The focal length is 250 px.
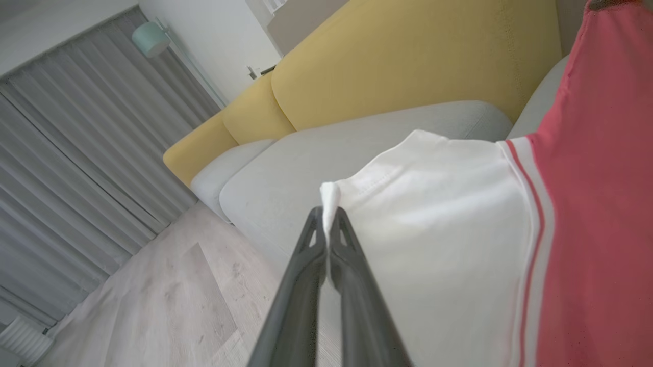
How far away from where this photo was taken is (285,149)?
1024mm

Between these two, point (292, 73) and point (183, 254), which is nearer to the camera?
point (292, 73)

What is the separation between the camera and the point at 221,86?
2.57 metres

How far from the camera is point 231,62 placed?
204.2 cm

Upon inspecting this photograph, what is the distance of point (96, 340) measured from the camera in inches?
59.95

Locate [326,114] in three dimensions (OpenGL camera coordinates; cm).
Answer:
(-0.2, 35.7, -111.8)

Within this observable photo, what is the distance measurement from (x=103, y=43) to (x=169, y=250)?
2268 millimetres

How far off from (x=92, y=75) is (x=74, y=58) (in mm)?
209

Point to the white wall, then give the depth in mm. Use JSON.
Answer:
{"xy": [219, 41], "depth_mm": 1918}

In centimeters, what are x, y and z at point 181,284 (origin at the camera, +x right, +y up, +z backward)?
(-86.6, -54.2, -146.7)

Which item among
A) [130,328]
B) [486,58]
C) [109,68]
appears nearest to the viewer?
[486,58]

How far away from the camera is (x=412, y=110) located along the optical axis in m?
0.66

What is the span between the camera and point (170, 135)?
2.85 metres

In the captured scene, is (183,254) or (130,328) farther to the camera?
(183,254)

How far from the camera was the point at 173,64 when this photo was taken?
2.79 m

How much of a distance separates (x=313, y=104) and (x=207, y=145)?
1.56m

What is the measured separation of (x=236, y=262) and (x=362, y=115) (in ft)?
3.15

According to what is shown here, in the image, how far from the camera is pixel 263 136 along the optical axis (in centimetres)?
179.1
